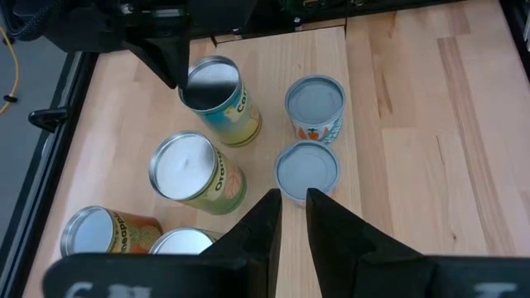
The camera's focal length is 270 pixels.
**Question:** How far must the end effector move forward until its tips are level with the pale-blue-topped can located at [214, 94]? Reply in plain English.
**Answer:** Ignoring sideways offset, the pale-blue-topped can located at [214, 94] is ahead of the fingertips along the approach axis by 7.0 inches.

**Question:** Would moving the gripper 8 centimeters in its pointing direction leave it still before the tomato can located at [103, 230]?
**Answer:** yes

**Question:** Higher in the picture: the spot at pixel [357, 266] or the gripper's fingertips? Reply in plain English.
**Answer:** The gripper's fingertips are higher in the picture.

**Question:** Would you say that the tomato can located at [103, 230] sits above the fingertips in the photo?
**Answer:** No.

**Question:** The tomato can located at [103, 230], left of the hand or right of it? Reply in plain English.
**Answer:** Horizontally, the tomato can located at [103, 230] is offset from the gripper to the left.

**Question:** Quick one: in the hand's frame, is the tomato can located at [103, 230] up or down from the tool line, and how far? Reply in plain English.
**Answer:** The TCP, moving up or down in the gripper's frame to center on the tomato can located at [103, 230], needs to go 4.9 inches down.

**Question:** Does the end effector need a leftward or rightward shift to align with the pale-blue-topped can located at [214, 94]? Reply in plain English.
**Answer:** Relative to my fingers, the pale-blue-topped can located at [214, 94] is on my left.

